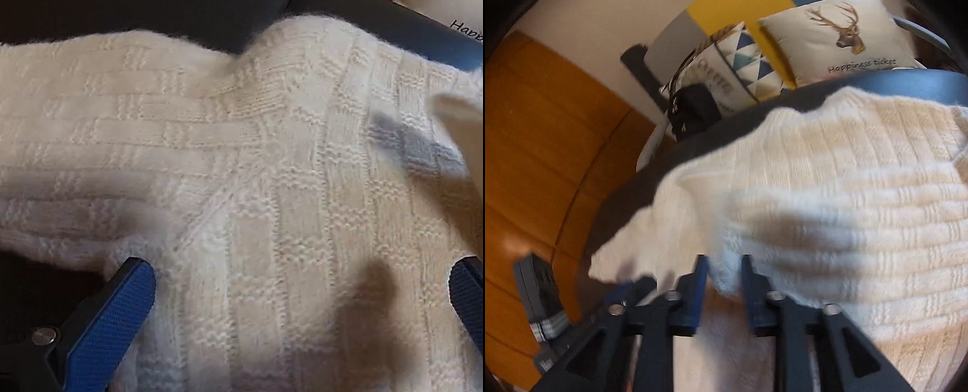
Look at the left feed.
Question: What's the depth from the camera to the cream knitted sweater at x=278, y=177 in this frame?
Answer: 15.4 centimeters

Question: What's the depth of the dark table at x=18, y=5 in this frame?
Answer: 22.5 centimeters

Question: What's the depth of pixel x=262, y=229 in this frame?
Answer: 14.1 centimeters

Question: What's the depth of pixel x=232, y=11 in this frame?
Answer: 24.1 centimeters

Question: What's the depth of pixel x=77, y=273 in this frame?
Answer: 12.9 centimeters

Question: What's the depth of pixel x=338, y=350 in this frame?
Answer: 11.9 centimeters

